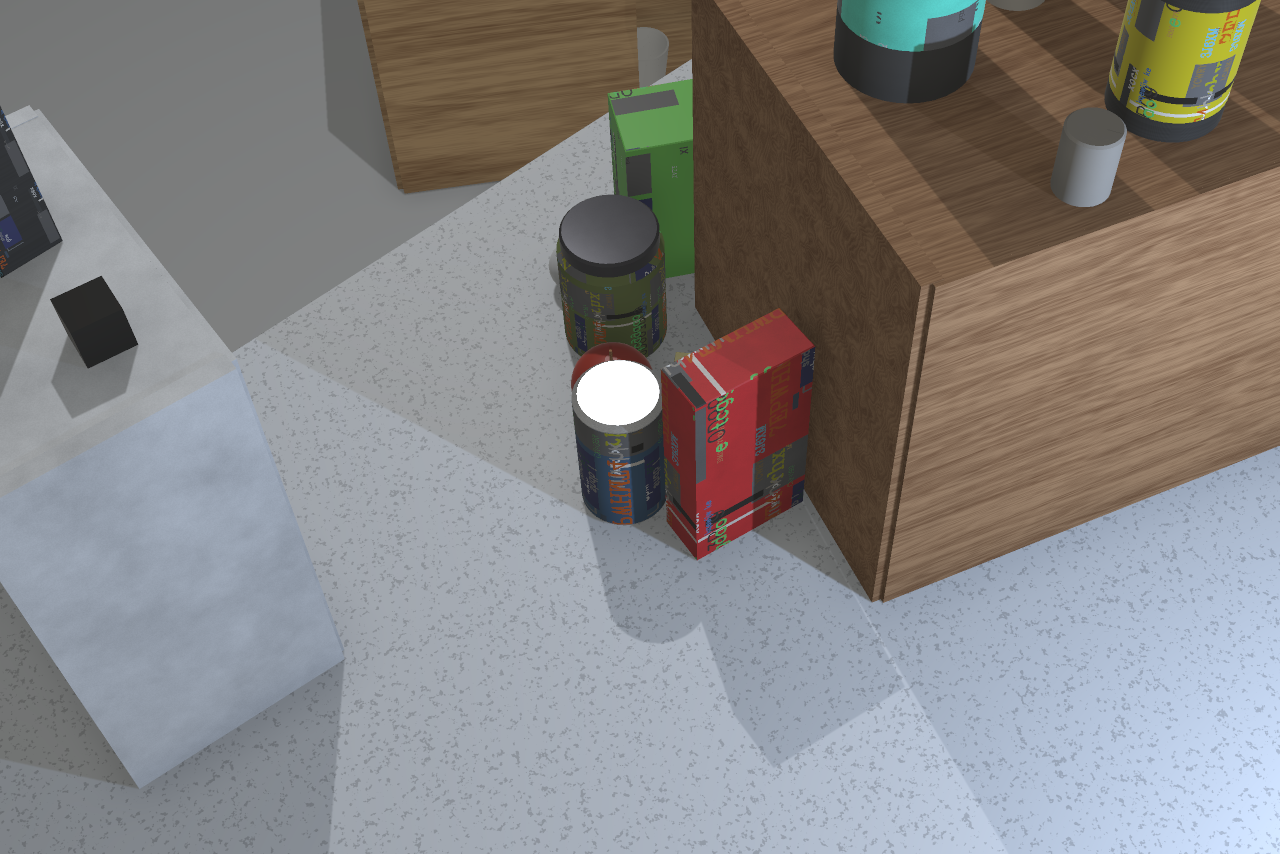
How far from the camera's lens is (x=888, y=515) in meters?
1.06

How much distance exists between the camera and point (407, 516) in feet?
3.96

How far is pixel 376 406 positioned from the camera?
127.2 cm

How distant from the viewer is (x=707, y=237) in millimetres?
1224

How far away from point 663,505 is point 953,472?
9.66 inches

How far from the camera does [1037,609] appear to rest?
1.14 metres

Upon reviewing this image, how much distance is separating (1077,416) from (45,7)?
2.34 metres

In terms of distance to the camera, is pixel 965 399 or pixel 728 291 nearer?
pixel 965 399

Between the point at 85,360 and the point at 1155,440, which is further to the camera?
the point at 1155,440

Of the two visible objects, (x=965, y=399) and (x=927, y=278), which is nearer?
(x=927, y=278)

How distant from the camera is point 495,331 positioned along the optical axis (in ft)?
4.31

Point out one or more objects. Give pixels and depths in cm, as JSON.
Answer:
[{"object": "box", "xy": [736, 431], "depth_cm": 107.6}, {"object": "cylinder", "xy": [1088, 156], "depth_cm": 88.0}]

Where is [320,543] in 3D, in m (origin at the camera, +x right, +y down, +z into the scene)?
(-0.239, 0.087, 1.194)

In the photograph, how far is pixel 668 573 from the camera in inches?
45.96

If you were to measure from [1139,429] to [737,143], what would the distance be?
1.119 feet

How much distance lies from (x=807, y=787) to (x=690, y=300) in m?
0.44

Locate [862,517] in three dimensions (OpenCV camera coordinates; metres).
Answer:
(0.154, 0.063, 1.103)

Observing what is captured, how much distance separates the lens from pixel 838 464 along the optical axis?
111.3 cm
